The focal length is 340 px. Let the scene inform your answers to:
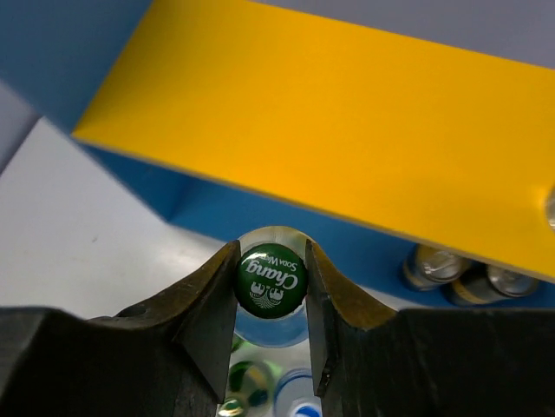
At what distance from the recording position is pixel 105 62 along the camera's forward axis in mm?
316

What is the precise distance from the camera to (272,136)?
297mm

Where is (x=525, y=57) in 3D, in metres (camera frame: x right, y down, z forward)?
(0.325, -0.201, 0.454)

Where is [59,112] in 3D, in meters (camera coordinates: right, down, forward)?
(-0.189, -0.079, 0.283)

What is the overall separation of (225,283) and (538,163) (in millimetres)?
305

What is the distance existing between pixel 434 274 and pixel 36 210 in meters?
0.62

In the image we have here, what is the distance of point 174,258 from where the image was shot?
53.8 centimetres

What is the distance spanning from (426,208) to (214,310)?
237 mm

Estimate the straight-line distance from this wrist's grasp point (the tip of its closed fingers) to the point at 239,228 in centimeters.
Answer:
40.0

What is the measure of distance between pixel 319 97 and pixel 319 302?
0.26 meters

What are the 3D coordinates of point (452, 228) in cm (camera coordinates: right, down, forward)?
(13.2, 1.7, 26.7)

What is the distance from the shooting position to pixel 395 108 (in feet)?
1.00

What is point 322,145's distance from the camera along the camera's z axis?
0.29 meters

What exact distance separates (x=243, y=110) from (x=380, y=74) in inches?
5.23

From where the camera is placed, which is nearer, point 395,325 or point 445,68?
point 395,325

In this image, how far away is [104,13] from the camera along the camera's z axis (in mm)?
297

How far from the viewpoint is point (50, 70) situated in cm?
26.4

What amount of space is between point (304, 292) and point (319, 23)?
327 millimetres

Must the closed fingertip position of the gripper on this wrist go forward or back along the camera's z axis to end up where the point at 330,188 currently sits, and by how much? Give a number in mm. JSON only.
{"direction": "forward", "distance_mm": 131}

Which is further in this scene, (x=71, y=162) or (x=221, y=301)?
(x=71, y=162)

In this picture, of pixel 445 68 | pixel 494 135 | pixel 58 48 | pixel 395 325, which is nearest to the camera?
pixel 395 325

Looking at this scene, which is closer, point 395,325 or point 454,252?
point 395,325

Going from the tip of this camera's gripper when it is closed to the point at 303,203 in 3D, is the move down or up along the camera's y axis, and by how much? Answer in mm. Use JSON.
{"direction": "up", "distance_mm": 21}

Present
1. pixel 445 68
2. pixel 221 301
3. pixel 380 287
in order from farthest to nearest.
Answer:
pixel 380 287, pixel 445 68, pixel 221 301

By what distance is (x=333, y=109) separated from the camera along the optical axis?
0.30 meters

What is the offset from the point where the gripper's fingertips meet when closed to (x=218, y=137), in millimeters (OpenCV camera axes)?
(-53, -79, 149)

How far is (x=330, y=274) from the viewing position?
10.4 cm
